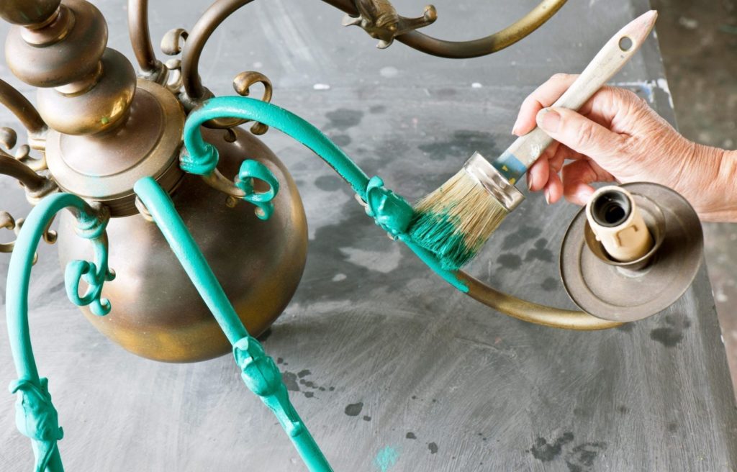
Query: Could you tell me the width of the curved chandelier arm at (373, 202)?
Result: About 21mm.
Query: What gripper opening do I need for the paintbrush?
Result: 44mm or so.
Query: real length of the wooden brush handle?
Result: 137mm end to end.
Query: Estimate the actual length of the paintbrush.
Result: 222mm or so.
